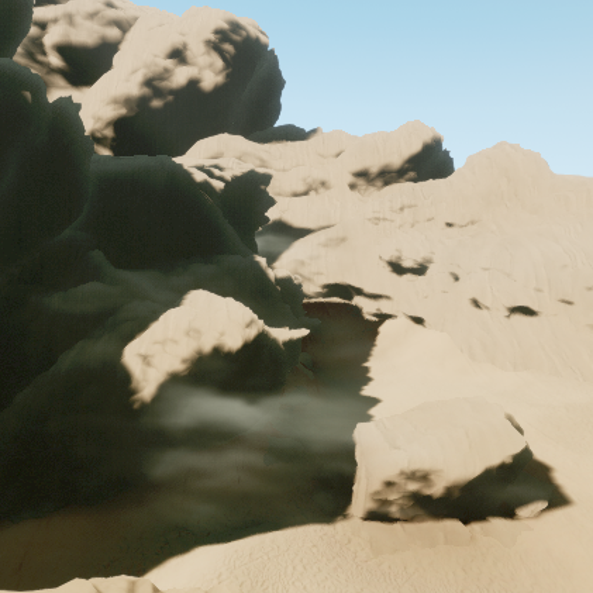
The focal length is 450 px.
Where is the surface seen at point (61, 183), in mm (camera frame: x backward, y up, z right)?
(-32326, 7814, -16709)

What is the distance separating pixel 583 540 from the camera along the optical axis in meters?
21.0

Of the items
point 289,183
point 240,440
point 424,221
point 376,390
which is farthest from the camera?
point 289,183

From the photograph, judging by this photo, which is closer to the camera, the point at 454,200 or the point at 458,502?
the point at 458,502

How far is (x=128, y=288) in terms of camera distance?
31398 millimetres

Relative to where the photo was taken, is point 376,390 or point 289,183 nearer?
point 376,390

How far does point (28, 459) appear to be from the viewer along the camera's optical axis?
2328 cm

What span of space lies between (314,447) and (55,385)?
1818 cm

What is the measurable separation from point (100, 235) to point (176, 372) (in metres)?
19.2

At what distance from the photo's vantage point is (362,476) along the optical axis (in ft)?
82.4

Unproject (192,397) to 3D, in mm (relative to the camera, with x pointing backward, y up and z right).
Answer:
(-24807, -5806, -5941)

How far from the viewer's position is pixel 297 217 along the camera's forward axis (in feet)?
246

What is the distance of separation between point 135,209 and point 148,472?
2399cm

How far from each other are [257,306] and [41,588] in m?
24.7

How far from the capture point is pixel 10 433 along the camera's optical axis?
23.4 meters

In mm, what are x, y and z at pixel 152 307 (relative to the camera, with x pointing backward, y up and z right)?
(-29280, -843, -9473)

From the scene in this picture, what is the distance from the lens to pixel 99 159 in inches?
1681

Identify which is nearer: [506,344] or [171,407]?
[171,407]

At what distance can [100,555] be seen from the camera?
20426 mm

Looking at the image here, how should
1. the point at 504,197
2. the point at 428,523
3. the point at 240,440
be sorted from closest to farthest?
1. the point at 428,523
2. the point at 240,440
3. the point at 504,197

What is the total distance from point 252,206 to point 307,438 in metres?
32.7

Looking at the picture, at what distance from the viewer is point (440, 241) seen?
5990cm

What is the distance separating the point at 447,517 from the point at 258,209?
44230 mm
